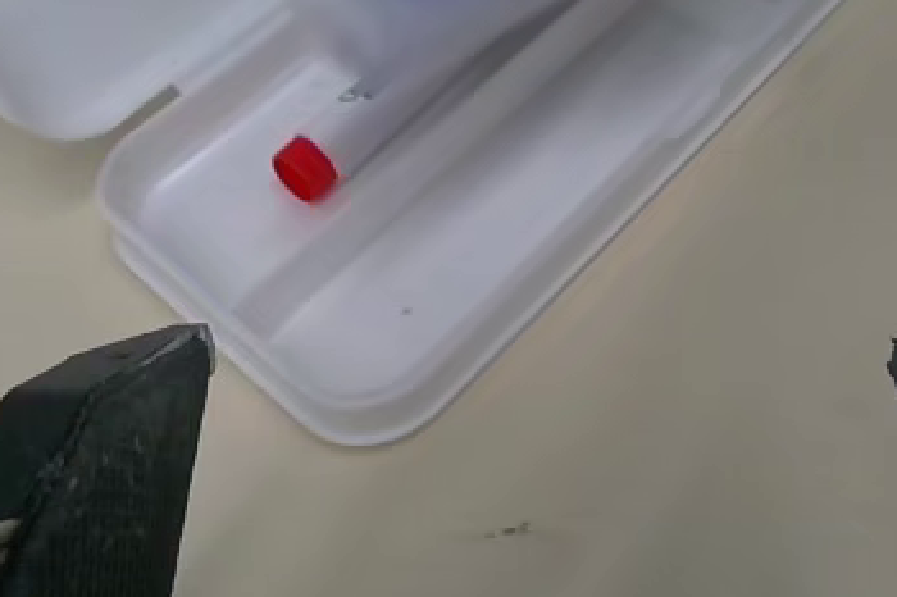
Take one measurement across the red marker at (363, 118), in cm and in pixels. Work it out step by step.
Physical size ~ 1.5 cm
Opposite edges: (342, 96), (386, 142)
Apparent size = sqrt((386 - 342)**2 + (142 - 96)**2) = 64 px
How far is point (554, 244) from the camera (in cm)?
20.7
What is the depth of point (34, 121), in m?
0.204
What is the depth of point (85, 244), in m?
0.218
